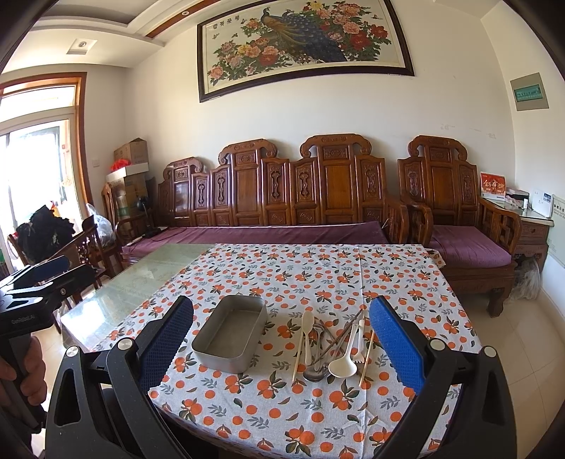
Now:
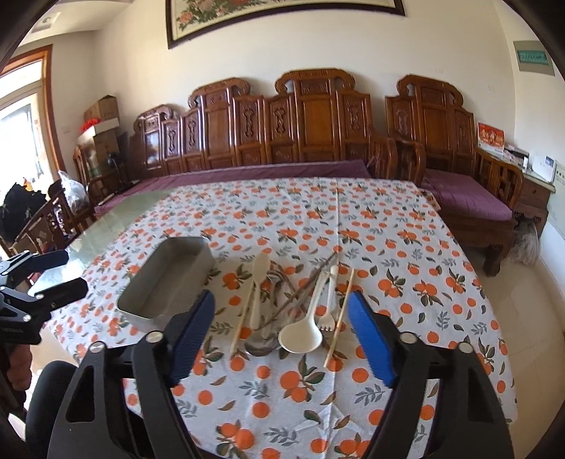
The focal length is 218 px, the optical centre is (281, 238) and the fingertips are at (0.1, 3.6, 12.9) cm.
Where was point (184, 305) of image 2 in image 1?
[251, 349]
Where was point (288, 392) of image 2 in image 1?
[335, 404]
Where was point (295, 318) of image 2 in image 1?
[336, 357]
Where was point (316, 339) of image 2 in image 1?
[353, 369]
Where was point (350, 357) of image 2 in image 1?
[375, 379]
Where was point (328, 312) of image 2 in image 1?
[359, 351]
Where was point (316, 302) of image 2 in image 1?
[351, 345]
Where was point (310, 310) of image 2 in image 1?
[347, 350]
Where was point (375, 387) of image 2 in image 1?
[393, 398]
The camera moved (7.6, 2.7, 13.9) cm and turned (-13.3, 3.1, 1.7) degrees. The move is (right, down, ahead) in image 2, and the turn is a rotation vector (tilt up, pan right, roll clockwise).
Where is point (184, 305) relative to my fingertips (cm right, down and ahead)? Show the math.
In image 1: (251, 349)
Lens distortion: too large to triangulate
Depth ≈ 31.8 cm
Right of the camera ≈ -15.7 cm
Down from the camera ≈ 10.9 cm
Offset = (right, down, depth) − fingertips = (-15.7, 10.9, 31.8) − (0.1, 3.6, 12.9) = (-15.8, 7.3, 18.9) cm
Between the fingers? no
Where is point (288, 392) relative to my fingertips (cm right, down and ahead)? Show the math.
In image 1: (335, 404)
Lens distortion: too large to triangulate
Depth ≈ 21.4 cm
Right of the camera ≈ 0.9 cm
Down from the camera ≈ 18.6 cm
Offset = (right, down, depth) − fingertips = (0.9, 18.6, 21.4) − (0.1, 3.6, 12.9) = (0.8, 15.0, 8.5) cm
Between the fingers? no
